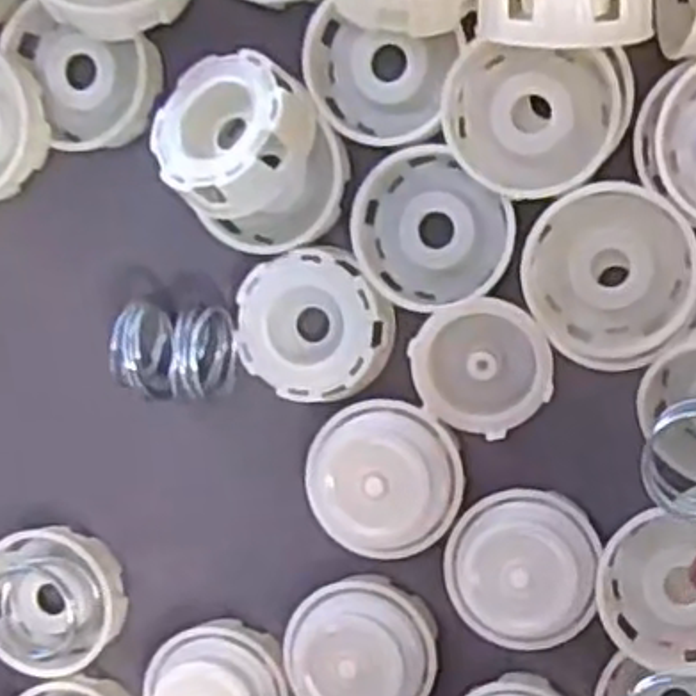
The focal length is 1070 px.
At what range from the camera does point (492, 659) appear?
1.416 feet

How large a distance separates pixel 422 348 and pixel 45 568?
0.19 metres

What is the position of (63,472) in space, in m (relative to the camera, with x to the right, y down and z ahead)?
(-0.123, 0.056, 0.491)

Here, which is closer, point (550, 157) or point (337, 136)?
point (550, 157)

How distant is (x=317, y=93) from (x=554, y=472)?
0.17 metres

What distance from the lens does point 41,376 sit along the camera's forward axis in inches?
19.21

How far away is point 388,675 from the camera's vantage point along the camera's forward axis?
41.2cm

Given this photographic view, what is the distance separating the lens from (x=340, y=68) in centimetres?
43.2

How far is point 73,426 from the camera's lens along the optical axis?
488 millimetres

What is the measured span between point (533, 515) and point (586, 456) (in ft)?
0.12

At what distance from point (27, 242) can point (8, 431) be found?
0.09 metres

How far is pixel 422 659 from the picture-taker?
415 millimetres

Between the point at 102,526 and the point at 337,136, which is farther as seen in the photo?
the point at 102,526

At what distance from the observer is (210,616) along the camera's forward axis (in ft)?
1.51

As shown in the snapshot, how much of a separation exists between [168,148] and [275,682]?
21.4 cm

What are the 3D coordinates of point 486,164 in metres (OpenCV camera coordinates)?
(0.052, -0.067, 0.397)

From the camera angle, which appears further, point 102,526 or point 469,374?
point 102,526

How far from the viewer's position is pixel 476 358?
407 millimetres

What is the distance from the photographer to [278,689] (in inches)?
17.20

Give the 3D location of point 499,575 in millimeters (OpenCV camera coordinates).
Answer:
(57, 86, 396)

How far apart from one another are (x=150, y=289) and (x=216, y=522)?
0.10m

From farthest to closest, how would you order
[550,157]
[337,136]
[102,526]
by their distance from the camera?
[102,526] > [337,136] > [550,157]

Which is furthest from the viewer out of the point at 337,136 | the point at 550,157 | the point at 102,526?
the point at 102,526
